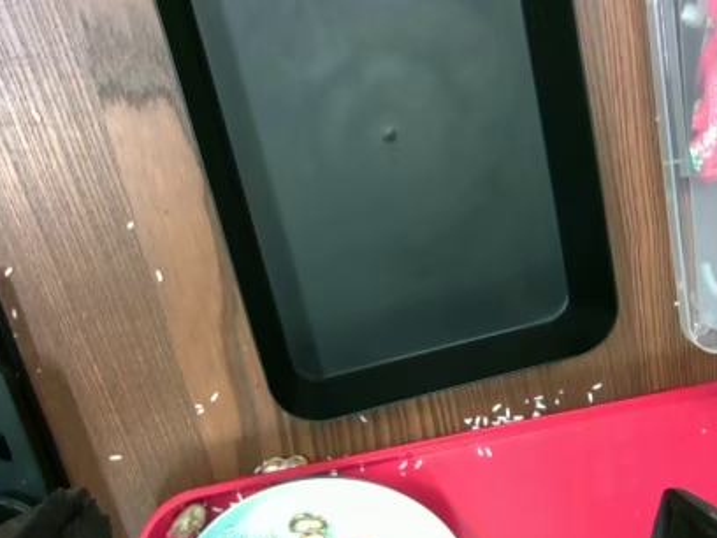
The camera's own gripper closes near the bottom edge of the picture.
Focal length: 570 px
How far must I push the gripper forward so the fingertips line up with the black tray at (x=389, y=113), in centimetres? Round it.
25 cm
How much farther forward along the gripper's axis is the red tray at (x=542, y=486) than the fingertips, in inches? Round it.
8 in
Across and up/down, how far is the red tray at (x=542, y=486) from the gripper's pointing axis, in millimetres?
Right 101 mm and down 182 mm
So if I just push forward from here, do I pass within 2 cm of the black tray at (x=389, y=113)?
No
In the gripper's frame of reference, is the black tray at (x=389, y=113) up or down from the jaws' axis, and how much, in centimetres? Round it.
Up 4 cm
